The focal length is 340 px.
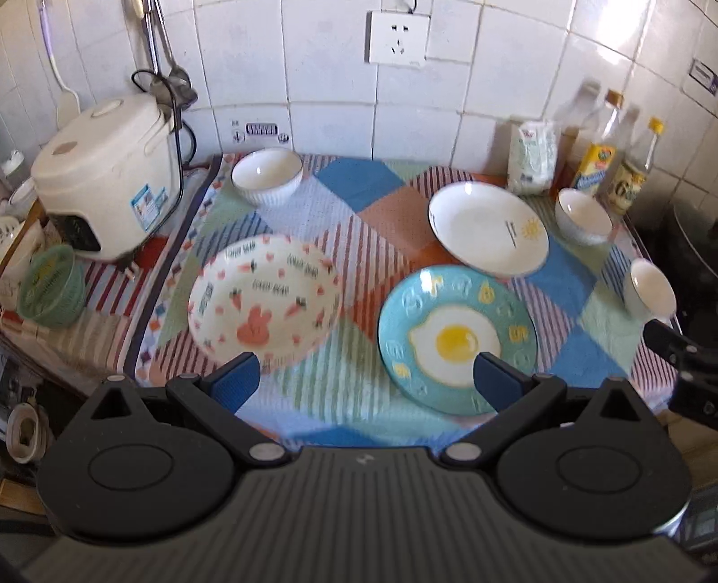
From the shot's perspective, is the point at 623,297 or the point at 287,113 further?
the point at 287,113

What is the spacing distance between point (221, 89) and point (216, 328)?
0.417m

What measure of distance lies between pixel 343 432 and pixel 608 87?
27.51 inches

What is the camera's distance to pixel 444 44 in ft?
1.367

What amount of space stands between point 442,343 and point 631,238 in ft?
1.718

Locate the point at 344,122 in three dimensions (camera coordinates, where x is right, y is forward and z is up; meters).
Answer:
(-0.032, 0.550, 0.275)

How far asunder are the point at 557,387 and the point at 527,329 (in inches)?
13.32

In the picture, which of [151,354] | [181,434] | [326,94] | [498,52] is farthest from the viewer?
[326,94]

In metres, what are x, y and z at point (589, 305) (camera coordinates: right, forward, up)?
(0.356, 0.437, -0.044)

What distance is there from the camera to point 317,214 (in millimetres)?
526

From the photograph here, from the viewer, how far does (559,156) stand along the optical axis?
53.2cm

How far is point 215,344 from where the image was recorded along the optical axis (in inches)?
14.67

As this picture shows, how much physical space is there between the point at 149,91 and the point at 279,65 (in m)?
0.252

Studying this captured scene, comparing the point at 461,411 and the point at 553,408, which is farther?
the point at 461,411

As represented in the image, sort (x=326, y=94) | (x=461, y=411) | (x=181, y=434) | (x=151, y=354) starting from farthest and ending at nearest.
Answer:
1. (x=326, y=94)
2. (x=151, y=354)
3. (x=461, y=411)
4. (x=181, y=434)

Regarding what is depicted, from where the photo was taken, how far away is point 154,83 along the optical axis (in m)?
0.402

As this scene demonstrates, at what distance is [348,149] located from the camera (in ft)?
1.957

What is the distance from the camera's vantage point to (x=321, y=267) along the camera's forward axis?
17.14 inches

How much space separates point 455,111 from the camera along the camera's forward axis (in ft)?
1.687

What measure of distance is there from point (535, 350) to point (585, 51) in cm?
49.4

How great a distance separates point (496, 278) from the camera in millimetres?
461

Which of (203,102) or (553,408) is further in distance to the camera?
(203,102)

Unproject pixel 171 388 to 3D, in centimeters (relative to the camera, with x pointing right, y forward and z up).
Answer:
(-5.5, 8.1, -3.2)
